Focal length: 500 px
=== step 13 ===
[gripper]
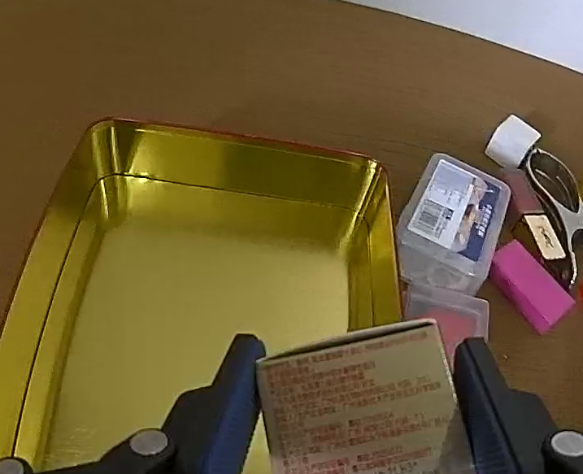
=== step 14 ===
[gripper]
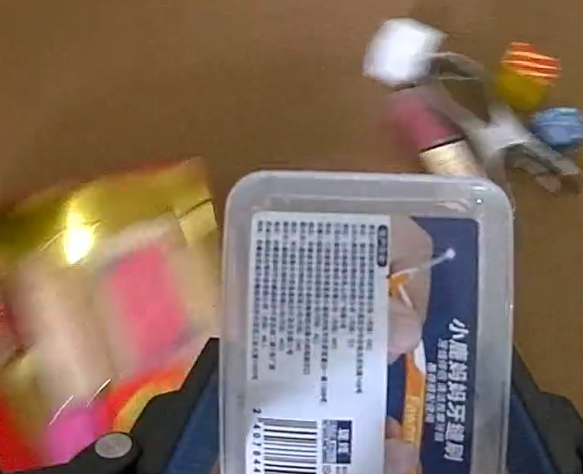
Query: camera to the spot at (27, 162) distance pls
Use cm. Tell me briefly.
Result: Its depth is about 27.9 cm.
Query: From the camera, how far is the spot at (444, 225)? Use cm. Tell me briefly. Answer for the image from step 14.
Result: That's 9.8 cm.
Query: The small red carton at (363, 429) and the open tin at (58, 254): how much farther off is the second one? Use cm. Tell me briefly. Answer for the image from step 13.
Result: Looks like 14.2 cm.
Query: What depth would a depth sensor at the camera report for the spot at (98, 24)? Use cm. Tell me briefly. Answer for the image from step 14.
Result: It's 32.9 cm away.
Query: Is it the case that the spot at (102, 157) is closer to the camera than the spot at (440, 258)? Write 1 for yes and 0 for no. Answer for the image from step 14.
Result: 0
